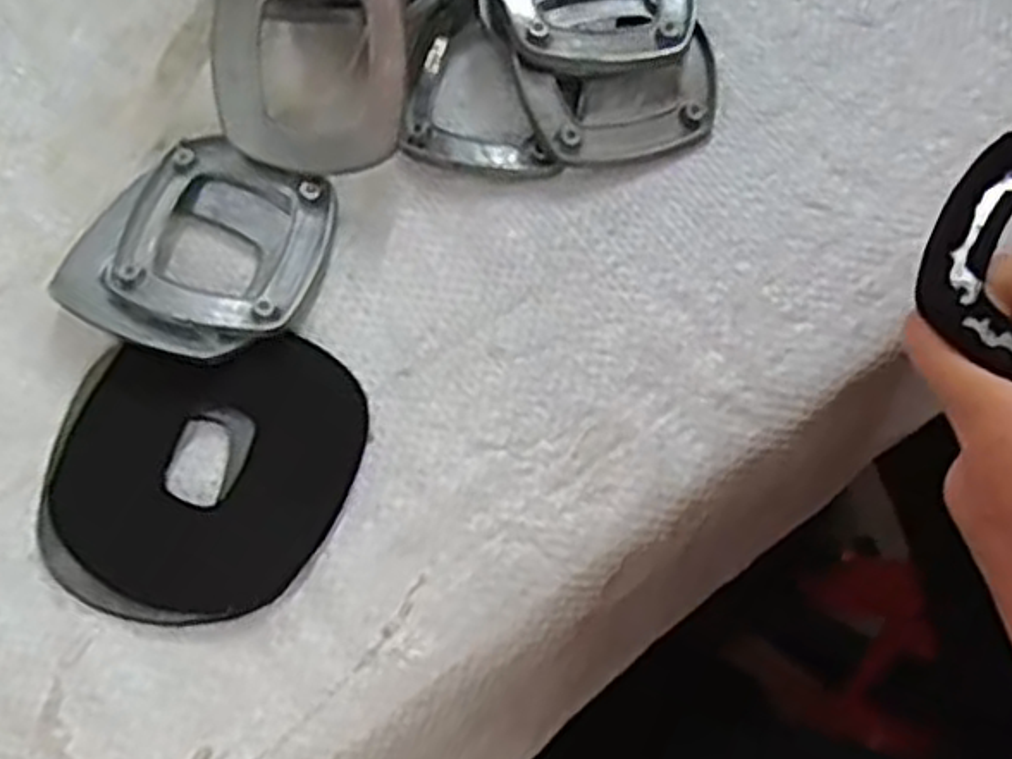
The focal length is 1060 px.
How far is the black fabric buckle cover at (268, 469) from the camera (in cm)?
29.2
